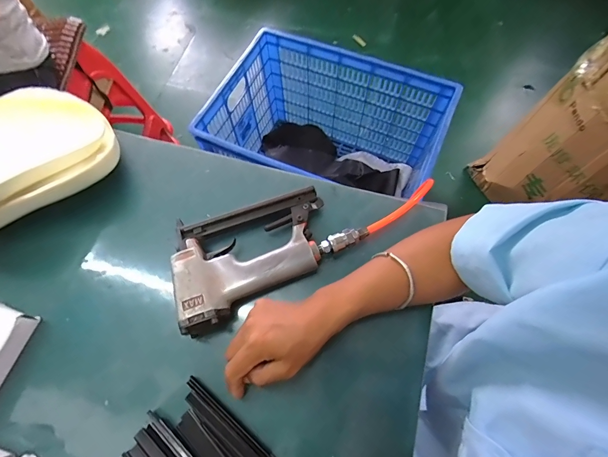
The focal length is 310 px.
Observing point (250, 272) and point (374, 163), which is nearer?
point (250, 272)

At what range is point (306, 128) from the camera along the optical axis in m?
1.39

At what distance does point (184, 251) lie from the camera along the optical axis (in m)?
0.36

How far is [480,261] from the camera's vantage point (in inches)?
10.78

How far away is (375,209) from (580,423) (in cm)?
28.9

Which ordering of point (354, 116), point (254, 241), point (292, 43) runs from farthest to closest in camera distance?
1. point (354, 116)
2. point (292, 43)
3. point (254, 241)

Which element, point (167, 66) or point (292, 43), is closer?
point (292, 43)

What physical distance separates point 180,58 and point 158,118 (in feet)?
2.39

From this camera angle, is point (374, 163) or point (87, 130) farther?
point (374, 163)

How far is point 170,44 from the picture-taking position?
1.78 m

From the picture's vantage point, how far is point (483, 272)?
274mm

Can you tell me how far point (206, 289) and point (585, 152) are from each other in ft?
3.18

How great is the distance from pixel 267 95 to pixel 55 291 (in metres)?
1.06

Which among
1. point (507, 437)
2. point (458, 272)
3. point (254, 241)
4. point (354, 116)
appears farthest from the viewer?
point (354, 116)

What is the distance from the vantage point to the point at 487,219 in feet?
0.95

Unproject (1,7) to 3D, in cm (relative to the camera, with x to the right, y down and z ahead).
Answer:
(-64.3, -47.0, 66.7)

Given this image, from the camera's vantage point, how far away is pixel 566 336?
0.18m

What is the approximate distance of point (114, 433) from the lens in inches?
17.94

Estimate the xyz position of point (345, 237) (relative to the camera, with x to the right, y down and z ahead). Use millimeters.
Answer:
(49, 10, 371)

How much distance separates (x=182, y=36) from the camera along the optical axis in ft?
5.84

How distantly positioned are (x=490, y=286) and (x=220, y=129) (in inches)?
36.96

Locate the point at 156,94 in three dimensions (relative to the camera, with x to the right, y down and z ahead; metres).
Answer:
(-0.784, -0.713, 1.668)

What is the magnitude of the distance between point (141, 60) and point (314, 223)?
1.91 meters
